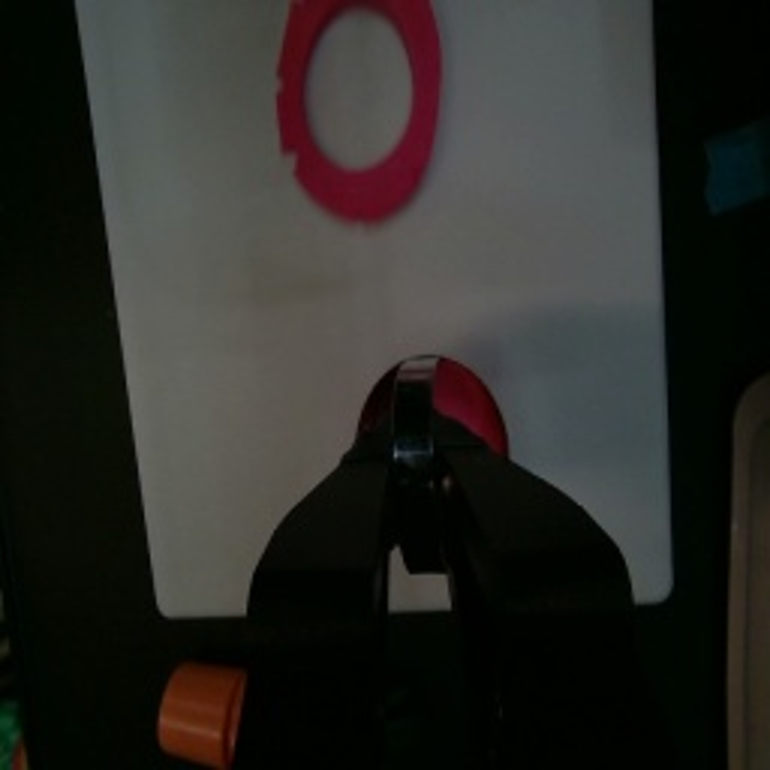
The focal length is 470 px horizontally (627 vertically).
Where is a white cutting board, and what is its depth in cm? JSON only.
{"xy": [257, 323], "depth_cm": 22.8}
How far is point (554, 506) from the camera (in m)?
0.087
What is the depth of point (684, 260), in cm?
19.0
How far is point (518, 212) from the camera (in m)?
0.201
